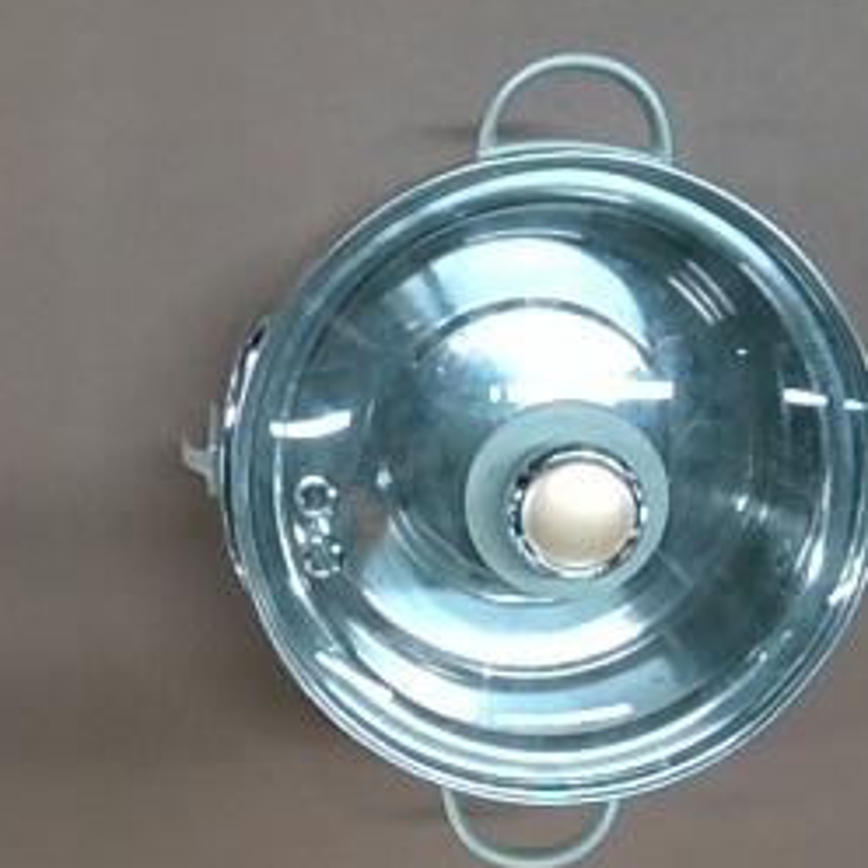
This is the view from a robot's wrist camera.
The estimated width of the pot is 0.24 m.
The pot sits 0.45 m from the camera.
